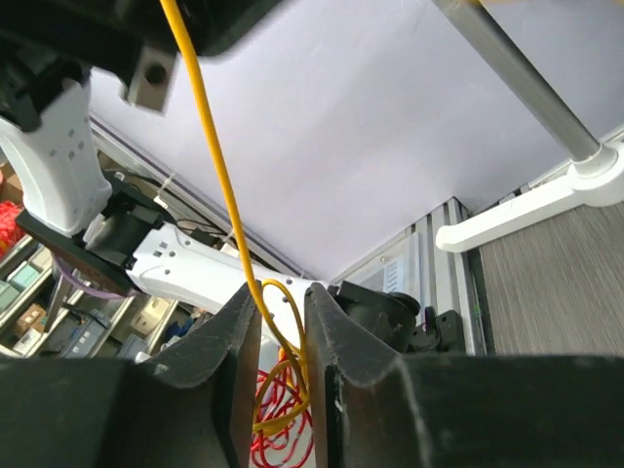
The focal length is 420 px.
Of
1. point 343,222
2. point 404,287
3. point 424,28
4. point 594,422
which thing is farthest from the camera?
point 343,222

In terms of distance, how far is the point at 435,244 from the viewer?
1.908 ft

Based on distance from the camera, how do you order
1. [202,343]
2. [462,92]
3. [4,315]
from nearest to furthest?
[202,343] < [462,92] < [4,315]

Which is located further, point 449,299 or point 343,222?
point 343,222

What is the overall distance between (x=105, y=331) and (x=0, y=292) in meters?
0.914

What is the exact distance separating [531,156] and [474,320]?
24.9 centimetres

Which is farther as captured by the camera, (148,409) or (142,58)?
(142,58)

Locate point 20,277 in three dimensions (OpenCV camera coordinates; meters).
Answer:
(-2.473, 0.368, 3.421)

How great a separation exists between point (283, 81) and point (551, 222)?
355 millimetres

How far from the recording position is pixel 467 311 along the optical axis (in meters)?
0.454

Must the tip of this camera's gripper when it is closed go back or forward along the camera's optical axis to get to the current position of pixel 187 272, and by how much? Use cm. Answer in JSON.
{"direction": "forward", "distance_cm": 23.0}

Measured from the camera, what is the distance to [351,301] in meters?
0.348

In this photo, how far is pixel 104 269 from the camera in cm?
38.1

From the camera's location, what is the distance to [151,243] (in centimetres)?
39.4

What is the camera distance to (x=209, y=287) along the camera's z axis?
1.226ft

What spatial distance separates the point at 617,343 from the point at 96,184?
1.415 feet

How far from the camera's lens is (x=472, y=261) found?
1.649 ft

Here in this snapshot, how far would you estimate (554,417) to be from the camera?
3.2cm

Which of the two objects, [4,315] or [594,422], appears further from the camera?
[4,315]

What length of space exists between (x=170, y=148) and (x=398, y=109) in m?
0.342

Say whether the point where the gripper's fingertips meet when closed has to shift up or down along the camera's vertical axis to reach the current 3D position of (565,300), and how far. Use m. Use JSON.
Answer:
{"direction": "down", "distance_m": 0.038}

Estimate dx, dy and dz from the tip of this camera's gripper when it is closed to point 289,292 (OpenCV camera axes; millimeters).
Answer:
(-8, 29, 204)

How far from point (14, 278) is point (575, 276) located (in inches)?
161.21

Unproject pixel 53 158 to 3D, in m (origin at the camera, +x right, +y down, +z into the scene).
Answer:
(-0.180, -0.053, 0.283)

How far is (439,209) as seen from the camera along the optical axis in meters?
0.633

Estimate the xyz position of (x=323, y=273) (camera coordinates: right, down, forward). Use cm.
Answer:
(1.9, 7.1, 76.2)

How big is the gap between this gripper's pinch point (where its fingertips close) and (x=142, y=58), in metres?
0.085
